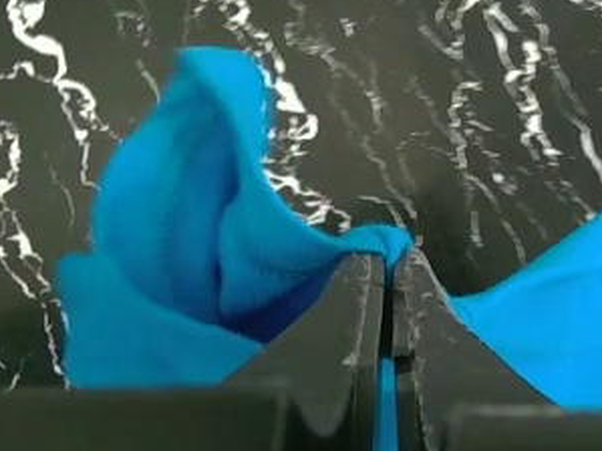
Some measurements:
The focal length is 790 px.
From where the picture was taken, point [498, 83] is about 61.1 centimetres away.
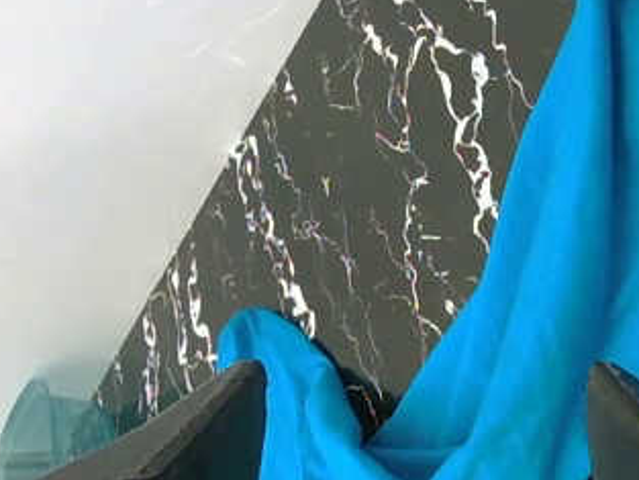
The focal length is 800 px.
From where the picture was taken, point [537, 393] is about 31.5 centimetres away.
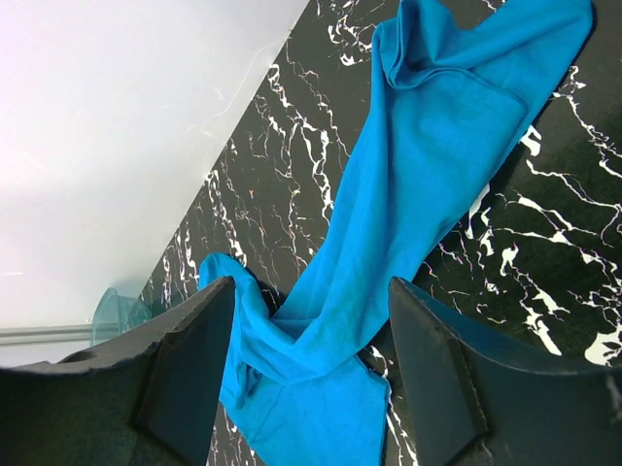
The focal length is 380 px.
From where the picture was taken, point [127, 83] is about 49.1 centimetres away.
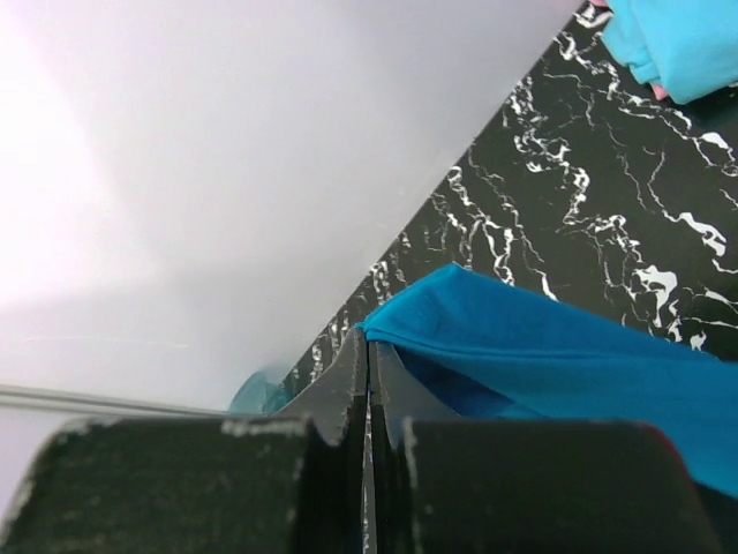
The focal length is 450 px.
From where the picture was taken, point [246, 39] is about 50.8 centimetres away.
